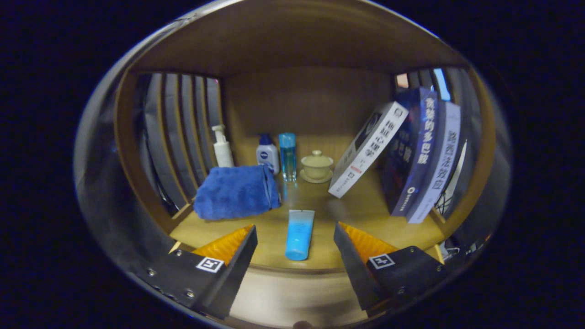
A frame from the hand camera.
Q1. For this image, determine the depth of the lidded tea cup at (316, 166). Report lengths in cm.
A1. I'd estimate 47.3 cm.

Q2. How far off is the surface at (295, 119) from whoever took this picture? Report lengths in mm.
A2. Maybe 468 mm.

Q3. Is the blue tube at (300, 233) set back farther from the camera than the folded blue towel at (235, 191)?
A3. no

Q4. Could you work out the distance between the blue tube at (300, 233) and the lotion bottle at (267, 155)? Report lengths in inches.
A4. They're about 13.2 in apart.

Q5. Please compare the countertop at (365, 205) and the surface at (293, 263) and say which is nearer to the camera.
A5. Pretty sure it's the surface at (293, 263).

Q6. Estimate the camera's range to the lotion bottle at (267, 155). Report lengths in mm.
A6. 506 mm from the camera.

